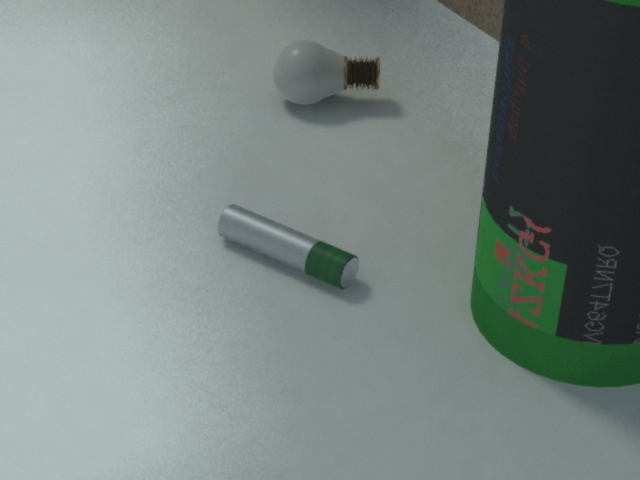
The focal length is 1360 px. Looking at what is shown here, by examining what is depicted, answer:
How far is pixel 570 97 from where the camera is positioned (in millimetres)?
313

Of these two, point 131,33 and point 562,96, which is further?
point 131,33

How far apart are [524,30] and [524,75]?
1.1 centimetres

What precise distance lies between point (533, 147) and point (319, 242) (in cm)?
8.4

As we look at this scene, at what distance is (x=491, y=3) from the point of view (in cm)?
50.9

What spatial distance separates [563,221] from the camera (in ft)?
1.089

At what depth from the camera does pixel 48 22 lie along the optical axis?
1.693 feet

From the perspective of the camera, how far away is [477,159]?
44.6cm

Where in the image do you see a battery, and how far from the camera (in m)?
[288, 246], 0.391 m

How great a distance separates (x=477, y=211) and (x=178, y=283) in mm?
98

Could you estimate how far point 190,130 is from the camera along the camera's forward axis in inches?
17.97

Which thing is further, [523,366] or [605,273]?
[523,366]

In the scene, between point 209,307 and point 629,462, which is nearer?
point 629,462

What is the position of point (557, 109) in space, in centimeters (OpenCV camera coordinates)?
(5.6, -3.1, 31.7)

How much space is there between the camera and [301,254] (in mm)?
389

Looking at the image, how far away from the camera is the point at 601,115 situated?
31.1 centimetres

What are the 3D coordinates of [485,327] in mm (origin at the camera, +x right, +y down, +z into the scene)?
(45, 24, 372)

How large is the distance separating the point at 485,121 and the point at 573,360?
13.3 cm
